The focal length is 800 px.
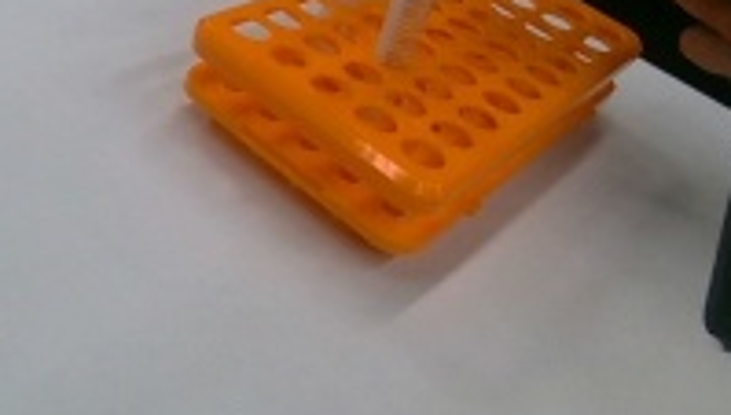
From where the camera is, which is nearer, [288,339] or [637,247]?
[288,339]

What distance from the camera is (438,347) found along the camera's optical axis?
30.1cm

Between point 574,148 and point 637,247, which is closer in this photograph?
point 637,247

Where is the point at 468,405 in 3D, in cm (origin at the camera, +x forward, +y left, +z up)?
(28.6, -3.4, -6.7)

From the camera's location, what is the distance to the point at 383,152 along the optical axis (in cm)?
29.3

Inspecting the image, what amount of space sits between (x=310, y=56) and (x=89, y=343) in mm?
146

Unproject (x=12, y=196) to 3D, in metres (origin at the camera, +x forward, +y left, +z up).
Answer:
(0.275, 0.128, 0.004)

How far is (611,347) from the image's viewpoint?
33.6 cm

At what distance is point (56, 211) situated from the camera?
27.8 centimetres

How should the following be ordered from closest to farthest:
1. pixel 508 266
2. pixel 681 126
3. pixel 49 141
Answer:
pixel 49 141 < pixel 508 266 < pixel 681 126

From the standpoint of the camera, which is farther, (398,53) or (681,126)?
(681,126)

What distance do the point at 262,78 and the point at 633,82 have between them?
12.06 inches

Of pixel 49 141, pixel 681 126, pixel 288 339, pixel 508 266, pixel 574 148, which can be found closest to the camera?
pixel 288 339

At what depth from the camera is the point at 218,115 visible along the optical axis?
0.329m

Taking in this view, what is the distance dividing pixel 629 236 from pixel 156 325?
0.239 meters

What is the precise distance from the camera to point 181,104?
352 millimetres

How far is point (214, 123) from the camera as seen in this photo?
35.0 cm

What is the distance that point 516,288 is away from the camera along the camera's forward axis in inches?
13.46

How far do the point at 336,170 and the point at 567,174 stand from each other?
0.153 metres

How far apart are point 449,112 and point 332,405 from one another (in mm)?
130

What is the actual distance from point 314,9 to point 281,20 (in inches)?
1.13

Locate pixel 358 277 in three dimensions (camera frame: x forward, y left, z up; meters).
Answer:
(0.312, 0.004, -0.027)

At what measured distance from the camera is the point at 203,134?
13.44 inches
